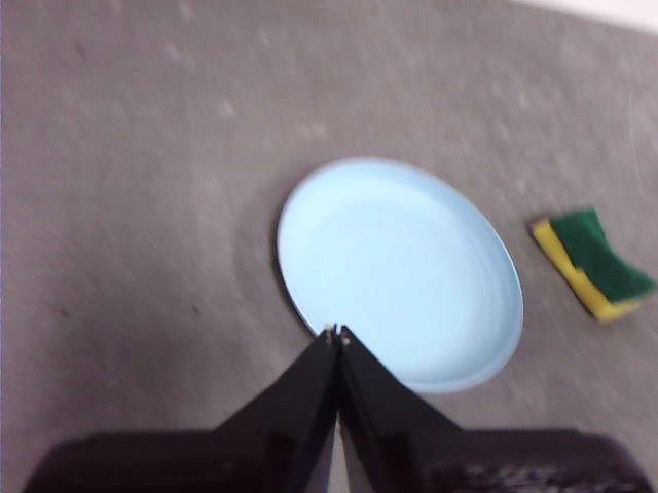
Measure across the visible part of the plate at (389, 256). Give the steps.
True size ≈ 20.4 cm
Opposite edges: (286, 204), (519, 337)
Apparent size = √((519 - 286)² + (337 - 204)²) = 268 px
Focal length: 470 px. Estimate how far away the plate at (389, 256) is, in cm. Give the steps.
Depth = focal length · true size / apparent size = 470 · 20.4 / 268 = 35.8 cm
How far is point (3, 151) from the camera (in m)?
0.321
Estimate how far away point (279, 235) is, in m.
0.327
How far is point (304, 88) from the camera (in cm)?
46.5
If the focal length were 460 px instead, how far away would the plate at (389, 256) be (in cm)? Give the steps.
Depth = focal length · true size / apparent size = 460 · 20.4 / 268 = 35.0 cm
